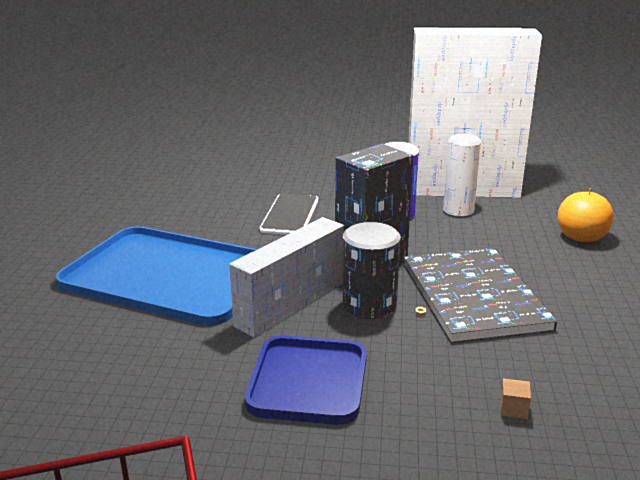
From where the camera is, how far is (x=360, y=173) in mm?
984

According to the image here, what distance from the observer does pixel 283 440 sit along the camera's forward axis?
753mm

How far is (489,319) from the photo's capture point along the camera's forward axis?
3.042 feet

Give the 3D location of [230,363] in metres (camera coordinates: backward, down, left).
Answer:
(-0.872, 0.148, 0.108)

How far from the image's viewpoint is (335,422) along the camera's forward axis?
0.77 metres

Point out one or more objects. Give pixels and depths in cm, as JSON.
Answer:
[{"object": "box", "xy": [286, 276], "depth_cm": 93.2}, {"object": "can", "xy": [370, 270], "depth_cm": 91.9}]

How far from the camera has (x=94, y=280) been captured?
3.429 feet

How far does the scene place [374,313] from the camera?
94.8 centimetres

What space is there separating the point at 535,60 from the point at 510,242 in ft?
1.01

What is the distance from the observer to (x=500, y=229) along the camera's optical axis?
1.20m

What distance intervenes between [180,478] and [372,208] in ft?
1.51

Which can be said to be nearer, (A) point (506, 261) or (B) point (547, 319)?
(B) point (547, 319)

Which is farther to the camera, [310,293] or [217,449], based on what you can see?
[310,293]

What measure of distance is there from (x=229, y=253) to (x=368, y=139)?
59.4 centimetres

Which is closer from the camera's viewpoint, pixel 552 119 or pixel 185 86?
pixel 552 119

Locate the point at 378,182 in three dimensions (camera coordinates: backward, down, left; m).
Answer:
(-0.998, -0.079, -0.081)

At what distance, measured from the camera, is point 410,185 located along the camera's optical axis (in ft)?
3.43

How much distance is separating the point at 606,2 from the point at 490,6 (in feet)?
1.79
